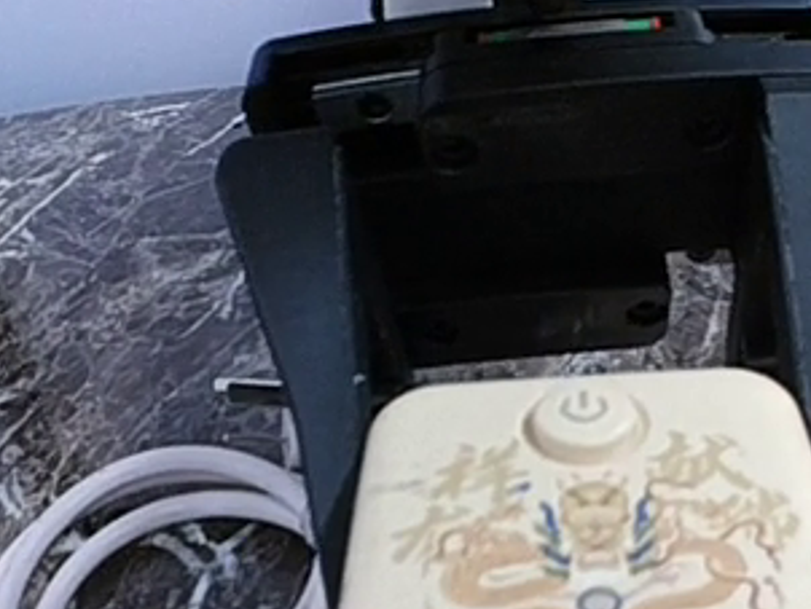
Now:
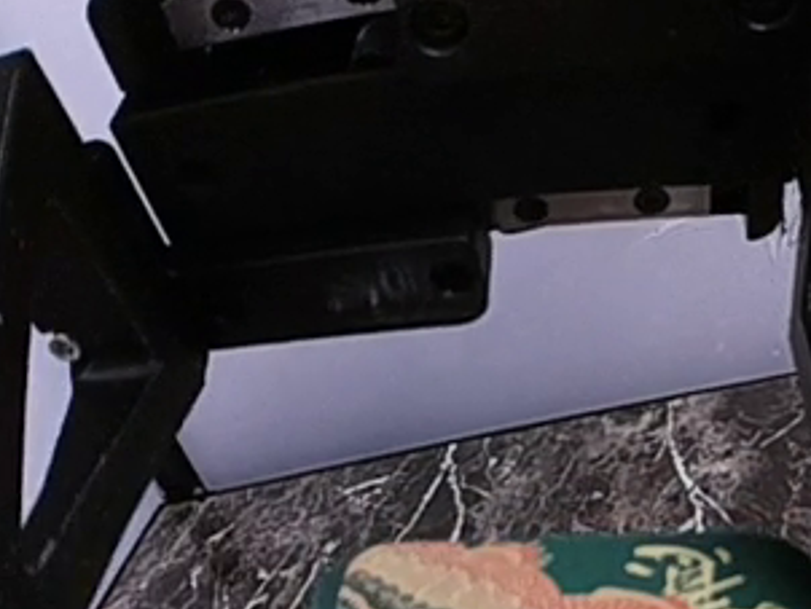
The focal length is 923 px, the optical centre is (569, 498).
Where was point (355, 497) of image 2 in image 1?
[143, 120]
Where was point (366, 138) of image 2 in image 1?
moved
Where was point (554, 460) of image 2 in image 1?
hidden
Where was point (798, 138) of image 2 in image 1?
moved
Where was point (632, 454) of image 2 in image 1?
hidden
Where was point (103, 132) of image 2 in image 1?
out of view
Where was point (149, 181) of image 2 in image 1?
moved
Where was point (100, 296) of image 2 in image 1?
moved
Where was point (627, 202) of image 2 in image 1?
moved
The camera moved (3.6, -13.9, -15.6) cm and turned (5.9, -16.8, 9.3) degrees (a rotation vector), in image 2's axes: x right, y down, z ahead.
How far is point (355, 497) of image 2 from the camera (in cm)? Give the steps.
In image 1: (143, 120)
Lens distortion: too large to triangulate
Depth by eye ~ 70.8 cm
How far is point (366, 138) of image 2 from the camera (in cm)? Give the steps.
In image 1: it moved, so can't triangulate
Depth by eye ~ 12.3 cm
